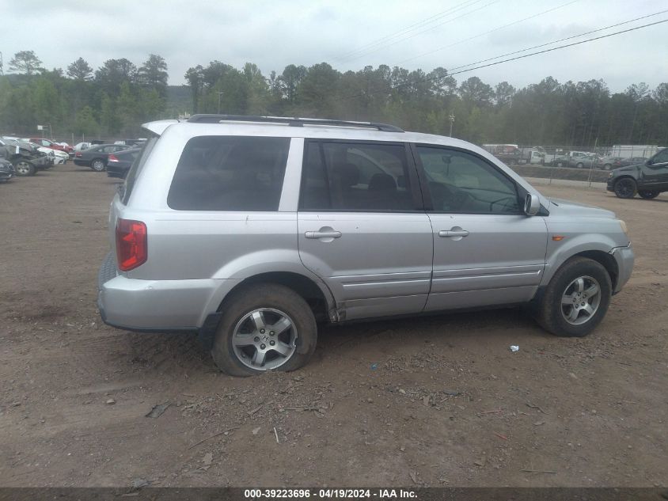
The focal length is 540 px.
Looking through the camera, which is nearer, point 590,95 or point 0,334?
point 0,334

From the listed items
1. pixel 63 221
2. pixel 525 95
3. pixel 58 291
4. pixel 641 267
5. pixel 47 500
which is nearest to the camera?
pixel 47 500

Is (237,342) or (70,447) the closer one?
(70,447)

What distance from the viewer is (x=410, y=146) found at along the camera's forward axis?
14.3ft

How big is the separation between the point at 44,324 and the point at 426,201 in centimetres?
361

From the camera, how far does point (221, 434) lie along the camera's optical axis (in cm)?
326

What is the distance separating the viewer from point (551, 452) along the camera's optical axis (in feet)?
10.3

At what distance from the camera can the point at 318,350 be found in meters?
4.52

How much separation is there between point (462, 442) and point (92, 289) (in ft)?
14.7

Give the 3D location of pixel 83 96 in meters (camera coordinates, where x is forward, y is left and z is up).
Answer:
(79.28, 36.82, 22.58)

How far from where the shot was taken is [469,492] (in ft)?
9.16

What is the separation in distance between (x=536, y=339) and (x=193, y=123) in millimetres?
3462

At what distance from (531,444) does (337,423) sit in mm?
1177

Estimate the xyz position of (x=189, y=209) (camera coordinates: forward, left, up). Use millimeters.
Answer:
(3587, 961, 274)

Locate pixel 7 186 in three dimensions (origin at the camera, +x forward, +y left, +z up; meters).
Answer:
(18.81, 11.38, 2.24)

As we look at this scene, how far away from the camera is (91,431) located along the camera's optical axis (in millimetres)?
3279

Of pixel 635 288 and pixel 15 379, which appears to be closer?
pixel 15 379

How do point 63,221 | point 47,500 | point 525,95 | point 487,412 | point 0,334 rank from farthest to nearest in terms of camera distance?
1. point 525,95
2. point 63,221
3. point 0,334
4. point 487,412
5. point 47,500

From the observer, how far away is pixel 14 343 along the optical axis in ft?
14.7

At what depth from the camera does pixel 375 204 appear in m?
4.14

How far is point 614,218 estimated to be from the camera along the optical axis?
17.0 feet

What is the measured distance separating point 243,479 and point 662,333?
14.1 feet

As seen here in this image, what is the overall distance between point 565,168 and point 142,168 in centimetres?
4036
